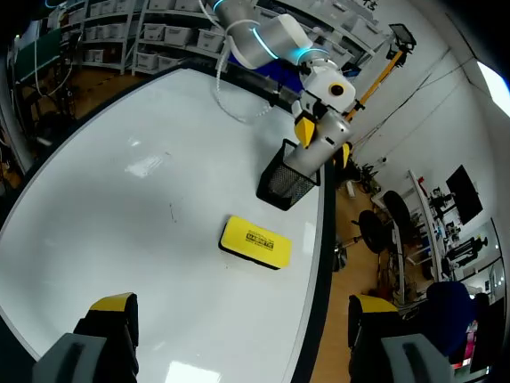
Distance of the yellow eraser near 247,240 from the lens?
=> approximately 27 centimeters
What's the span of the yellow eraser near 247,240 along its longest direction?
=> approximately 11 centimeters
